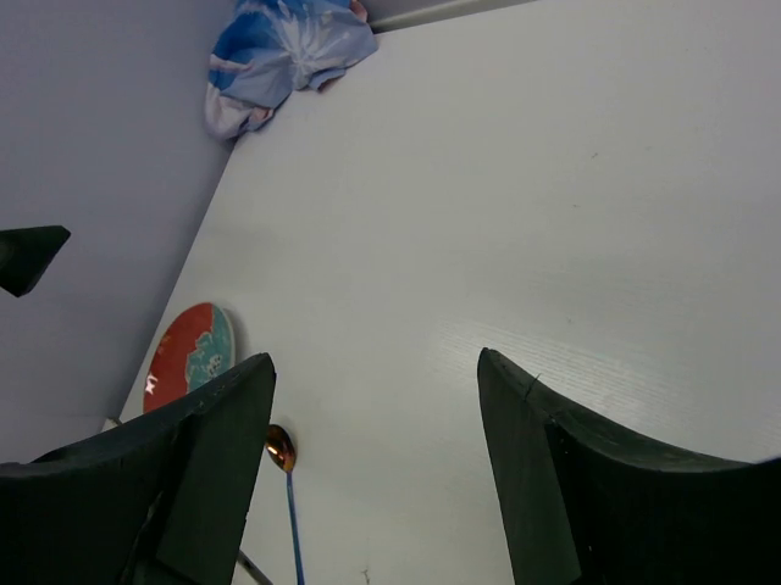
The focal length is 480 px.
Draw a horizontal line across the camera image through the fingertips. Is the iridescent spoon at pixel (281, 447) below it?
yes
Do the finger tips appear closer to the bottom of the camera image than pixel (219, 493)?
no
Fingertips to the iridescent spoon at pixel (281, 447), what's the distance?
42 cm
